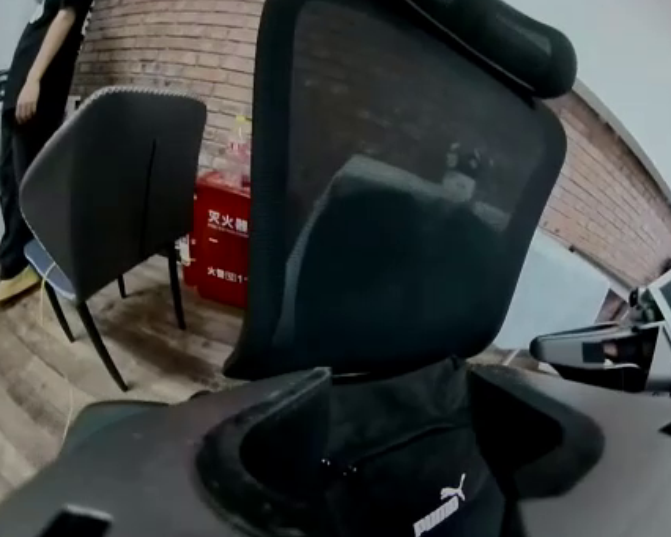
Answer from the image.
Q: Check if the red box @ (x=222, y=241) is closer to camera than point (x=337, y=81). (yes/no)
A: No
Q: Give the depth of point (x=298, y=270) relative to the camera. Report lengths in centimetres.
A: 27.1 centimetres
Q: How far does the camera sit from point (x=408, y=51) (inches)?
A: 8.0 inches
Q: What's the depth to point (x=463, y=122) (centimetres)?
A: 24.3 centimetres
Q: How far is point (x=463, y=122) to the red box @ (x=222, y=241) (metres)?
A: 0.894 metres
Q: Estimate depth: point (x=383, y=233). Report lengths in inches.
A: 10.8 inches
